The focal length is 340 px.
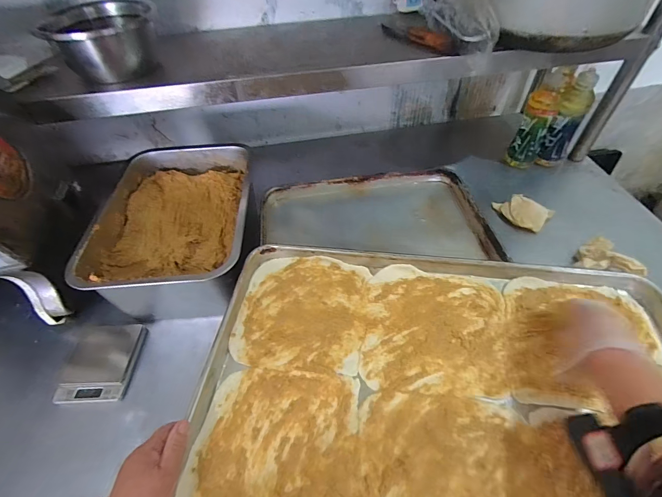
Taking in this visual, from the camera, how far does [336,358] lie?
0.455 metres

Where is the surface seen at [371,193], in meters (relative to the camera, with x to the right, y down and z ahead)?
(0.083, -0.114, 0.690)

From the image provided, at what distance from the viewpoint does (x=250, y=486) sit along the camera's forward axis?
1.214ft

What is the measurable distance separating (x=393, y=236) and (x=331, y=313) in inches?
8.42

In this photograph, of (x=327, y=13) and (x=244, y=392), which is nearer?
(x=244, y=392)

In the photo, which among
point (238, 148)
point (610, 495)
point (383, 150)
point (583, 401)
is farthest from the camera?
point (383, 150)

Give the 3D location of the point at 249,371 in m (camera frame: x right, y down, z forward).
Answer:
(-0.106, 0.158, 0.446)

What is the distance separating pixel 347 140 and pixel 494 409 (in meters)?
0.775

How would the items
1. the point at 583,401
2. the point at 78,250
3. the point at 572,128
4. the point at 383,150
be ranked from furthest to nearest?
the point at 383,150 > the point at 572,128 > the point at 78,250 > the point at 583,401

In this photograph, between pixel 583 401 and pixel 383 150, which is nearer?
pixel 583 401

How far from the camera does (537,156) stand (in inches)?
33.66

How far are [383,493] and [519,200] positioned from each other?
64.0 cm

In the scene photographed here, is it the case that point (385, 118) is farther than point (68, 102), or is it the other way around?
point (385, 118)

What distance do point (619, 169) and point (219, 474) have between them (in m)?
1.642

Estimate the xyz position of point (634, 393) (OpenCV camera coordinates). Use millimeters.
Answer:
(296, 141, 332)

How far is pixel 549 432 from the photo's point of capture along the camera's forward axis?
38.7cm

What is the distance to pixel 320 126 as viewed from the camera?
1032 mm

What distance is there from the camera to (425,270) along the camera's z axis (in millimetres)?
533

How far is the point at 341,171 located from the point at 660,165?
1328 millimetres

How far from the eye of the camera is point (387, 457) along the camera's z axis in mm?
381

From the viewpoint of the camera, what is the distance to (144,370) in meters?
0.577

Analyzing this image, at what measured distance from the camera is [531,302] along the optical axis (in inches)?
19.41

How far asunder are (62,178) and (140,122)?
344 mm
